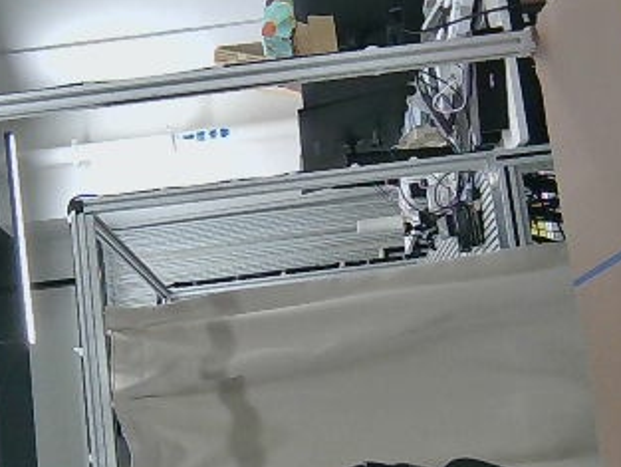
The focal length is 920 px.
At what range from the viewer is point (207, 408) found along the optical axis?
1.96 m

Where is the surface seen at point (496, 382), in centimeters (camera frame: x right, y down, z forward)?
(39.9, 31.8, 194.6)

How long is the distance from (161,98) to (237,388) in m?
0.74

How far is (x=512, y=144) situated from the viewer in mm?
2104

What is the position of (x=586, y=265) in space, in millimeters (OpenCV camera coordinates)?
(394, 46, 1320)

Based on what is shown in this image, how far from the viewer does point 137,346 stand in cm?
198.0

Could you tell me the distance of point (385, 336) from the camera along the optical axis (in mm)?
1969

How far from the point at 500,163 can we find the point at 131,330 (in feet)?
2.93

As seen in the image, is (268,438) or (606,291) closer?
(606,291)

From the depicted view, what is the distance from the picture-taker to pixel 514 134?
6.901ft

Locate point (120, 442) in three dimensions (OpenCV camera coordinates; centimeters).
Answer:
(-41.6, 45.4, 196.5)

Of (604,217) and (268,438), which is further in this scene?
(268,438)

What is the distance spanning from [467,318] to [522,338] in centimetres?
12.5

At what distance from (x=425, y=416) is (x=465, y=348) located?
168mm

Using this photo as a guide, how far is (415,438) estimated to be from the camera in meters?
1.93

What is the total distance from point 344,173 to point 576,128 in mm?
819

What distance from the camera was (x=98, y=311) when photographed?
203.6 cm

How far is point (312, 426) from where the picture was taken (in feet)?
6.38

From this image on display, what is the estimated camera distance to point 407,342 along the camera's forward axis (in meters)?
1.97

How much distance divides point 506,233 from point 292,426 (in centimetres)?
63.6
